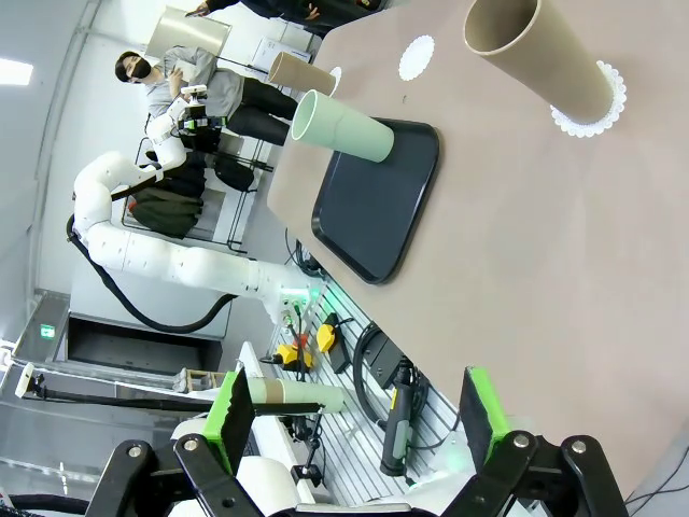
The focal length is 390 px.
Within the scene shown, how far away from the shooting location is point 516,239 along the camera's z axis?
0.406m

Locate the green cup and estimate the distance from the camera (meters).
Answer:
(345, 127), 0.587 meters

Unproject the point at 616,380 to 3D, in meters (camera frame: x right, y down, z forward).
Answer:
(0.239, 0.096, 0.279)

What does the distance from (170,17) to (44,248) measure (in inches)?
115.41

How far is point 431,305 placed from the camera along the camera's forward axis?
19.96 inches

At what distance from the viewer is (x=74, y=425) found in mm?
2981

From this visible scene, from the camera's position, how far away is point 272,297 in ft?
3.565

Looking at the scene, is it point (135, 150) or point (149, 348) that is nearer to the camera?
point (135, 150)

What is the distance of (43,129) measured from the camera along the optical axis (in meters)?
2.832

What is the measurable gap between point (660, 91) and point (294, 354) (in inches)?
39.00

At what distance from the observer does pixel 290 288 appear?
1093mm

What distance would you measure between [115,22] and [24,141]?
5.213ft

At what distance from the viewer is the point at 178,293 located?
170.32 inches

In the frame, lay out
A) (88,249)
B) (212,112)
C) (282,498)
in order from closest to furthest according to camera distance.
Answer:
(282,498) < (88,249) < (212,112)

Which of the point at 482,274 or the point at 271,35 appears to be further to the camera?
the point at 271,35

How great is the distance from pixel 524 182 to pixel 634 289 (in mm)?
179

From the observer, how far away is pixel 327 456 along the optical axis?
3.003 feet

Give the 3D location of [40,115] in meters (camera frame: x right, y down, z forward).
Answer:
(-2.873, -1.471, 2.648)
